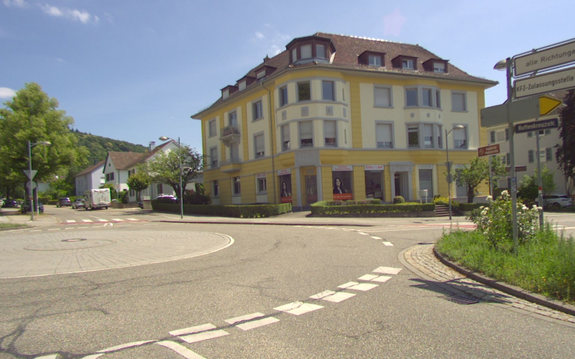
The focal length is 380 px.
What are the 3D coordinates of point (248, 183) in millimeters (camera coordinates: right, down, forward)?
(-3697, 341, 36089)

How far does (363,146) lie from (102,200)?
35.7 meters

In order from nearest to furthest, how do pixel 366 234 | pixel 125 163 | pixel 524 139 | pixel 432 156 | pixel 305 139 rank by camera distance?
pixel 366 234, pixel 432 156, pixel 305 139, pixel 524 139, pixel 125 163

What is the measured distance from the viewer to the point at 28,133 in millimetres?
37685

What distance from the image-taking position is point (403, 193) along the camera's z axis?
3257cm

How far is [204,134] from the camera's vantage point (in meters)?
43.6

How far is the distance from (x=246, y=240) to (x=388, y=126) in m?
22.6

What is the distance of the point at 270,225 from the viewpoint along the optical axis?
65.3ft

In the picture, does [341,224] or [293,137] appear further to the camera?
[293,137]

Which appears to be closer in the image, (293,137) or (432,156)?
(293,137)

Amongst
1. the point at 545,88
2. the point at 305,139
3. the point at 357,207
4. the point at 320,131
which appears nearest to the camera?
the point at 545,88

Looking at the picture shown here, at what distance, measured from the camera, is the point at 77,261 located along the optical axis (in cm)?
940

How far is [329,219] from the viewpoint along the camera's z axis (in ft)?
74.2

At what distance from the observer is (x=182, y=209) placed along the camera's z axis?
33.7m

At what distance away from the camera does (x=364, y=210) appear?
2487cm

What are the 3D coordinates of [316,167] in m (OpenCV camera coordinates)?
(2.23, -0.92, 29.17)

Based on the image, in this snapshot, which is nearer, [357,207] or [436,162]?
[357,207]

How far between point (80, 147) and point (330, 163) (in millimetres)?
28346

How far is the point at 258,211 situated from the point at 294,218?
8.61 ft

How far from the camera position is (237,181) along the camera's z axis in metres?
38.6

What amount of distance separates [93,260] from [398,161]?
2689cm

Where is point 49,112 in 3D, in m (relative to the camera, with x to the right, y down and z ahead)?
(-24.53, -6.68, 40.54)

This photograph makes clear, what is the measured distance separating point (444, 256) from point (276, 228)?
1019 centimetres
